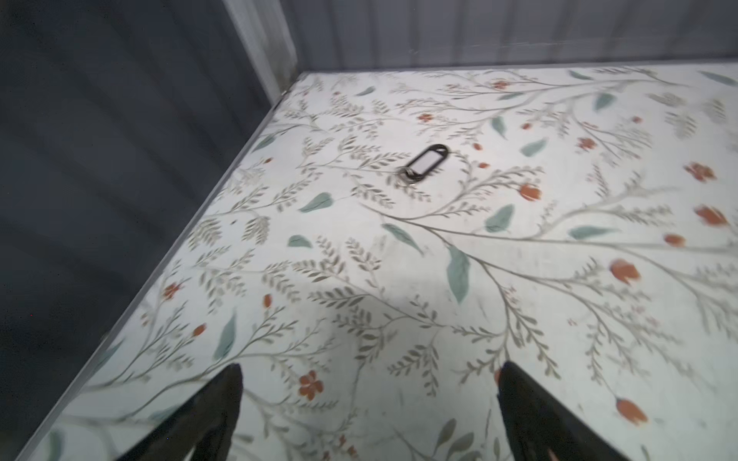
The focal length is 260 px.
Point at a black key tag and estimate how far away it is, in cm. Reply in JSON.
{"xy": [426, 162], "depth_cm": 23.6}
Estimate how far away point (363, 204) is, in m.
0.223
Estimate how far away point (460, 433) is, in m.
0.131
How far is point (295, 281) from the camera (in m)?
0.193
